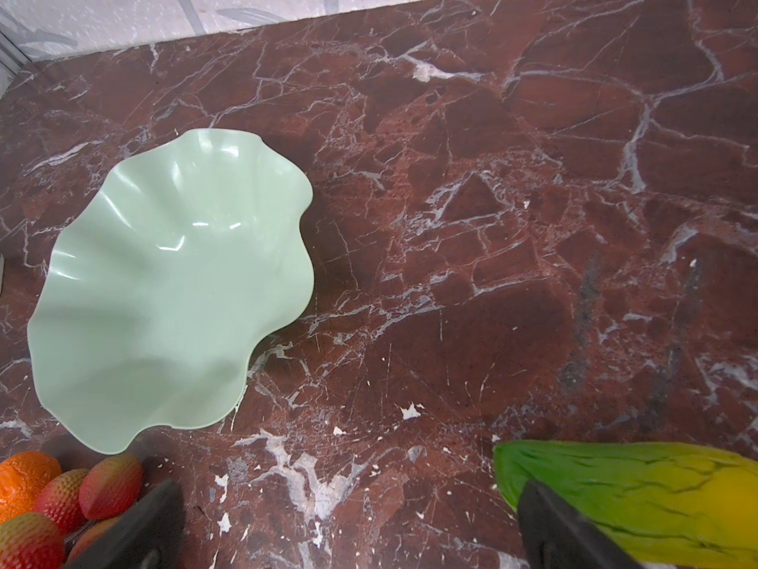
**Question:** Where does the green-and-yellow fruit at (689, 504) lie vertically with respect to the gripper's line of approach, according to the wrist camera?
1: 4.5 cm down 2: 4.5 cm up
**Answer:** 1

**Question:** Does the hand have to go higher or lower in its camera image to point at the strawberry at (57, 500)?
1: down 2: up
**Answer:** 1

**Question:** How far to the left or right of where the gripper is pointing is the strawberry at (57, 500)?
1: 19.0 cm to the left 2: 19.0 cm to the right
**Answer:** 1

